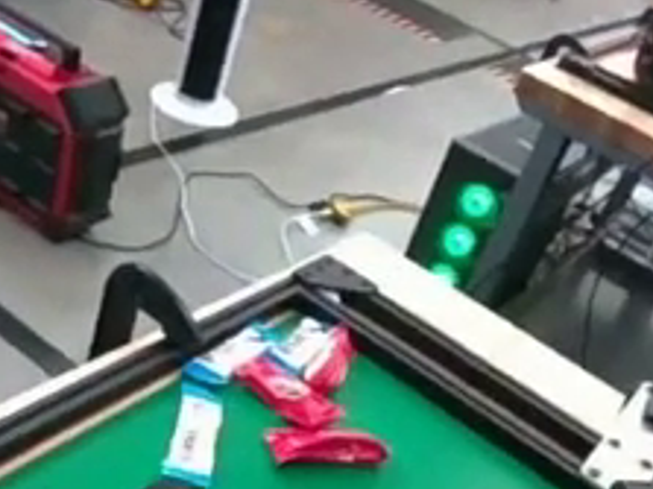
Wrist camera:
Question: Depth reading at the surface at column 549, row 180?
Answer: 1.95 m

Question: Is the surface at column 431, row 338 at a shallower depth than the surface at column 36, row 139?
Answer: yes

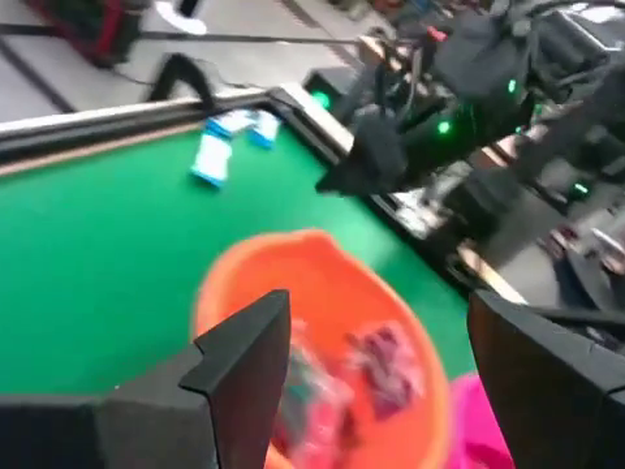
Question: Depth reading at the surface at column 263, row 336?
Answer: 0.08 m

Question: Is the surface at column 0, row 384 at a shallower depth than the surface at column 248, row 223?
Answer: yes

